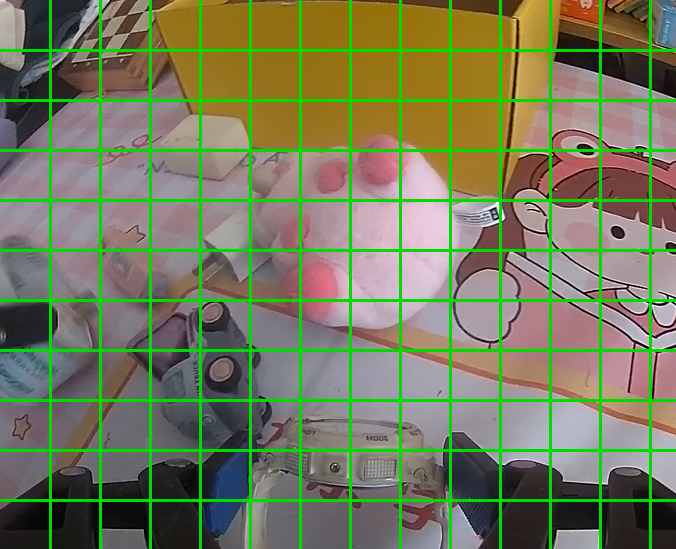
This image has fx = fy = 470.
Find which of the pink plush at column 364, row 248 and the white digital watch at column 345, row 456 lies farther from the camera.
The pink plush.
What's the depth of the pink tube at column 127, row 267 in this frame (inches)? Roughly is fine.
Around 10 in.
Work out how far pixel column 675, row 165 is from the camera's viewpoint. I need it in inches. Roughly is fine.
Around 11 in.
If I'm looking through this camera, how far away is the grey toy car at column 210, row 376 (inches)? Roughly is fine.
Around 7 in.
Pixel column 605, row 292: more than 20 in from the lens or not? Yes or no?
No.
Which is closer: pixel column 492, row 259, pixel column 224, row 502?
Pixel column 224, row 502.
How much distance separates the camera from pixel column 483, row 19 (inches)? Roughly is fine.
Around 8 in.
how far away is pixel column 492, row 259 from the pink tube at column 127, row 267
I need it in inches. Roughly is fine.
Around 8 in.
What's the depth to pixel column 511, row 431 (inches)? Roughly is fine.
Around 7 in.
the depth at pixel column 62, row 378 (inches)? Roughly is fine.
Around 8 in.
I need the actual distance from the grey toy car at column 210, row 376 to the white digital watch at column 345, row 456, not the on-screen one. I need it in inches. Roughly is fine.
Around 3 in.
